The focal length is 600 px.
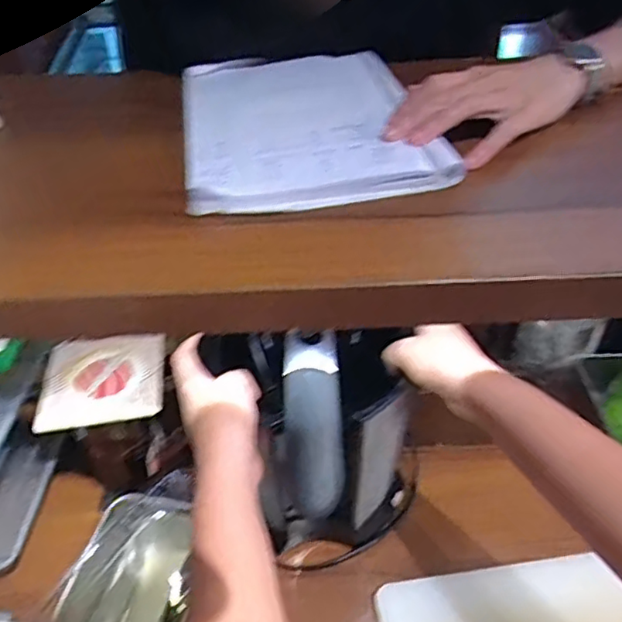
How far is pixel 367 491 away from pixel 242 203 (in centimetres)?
33.7

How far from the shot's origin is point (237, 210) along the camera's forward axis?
0.406 meters

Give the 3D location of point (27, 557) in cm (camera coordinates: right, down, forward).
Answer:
(-27.4, 23.8, 58.0)

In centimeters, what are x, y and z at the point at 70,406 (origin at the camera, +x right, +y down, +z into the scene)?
(-20.2, 8.0, 50.4)

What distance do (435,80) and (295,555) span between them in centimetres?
42.4

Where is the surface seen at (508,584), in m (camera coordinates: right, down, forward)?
(0.170, 0.235, 0.516)

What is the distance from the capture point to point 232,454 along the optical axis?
39.5 cm

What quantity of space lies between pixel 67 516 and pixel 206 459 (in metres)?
0.305

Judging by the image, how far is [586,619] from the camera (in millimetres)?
489

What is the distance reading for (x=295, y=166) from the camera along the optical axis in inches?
17.20

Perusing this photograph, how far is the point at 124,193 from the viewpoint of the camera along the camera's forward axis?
0.442 meters

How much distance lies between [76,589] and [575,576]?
1.375 feet

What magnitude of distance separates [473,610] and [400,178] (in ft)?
1.198

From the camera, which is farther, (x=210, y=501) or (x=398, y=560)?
(x=398, y=560)

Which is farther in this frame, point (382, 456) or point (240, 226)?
point (382, 456)

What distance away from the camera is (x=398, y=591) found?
528 millimetres

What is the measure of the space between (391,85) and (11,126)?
0.337 m

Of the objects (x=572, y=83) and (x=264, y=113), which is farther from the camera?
(x=264, y=113)

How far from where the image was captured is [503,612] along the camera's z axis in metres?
0.505

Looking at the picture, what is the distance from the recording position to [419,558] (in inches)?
22.25

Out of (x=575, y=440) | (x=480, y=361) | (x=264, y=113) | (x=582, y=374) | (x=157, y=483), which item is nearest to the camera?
(x=575, y=440)

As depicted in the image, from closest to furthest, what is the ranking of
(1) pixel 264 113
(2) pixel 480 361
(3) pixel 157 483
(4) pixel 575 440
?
1. (4) pixel 575 440
2. (2) pixel 480 361
3. (1) pixel 264 113
4. (3) pixel 157 483

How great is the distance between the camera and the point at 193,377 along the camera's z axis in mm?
447
